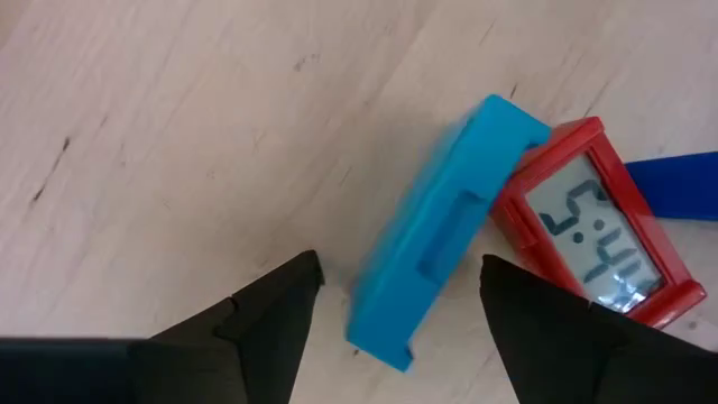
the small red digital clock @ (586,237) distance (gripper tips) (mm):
53
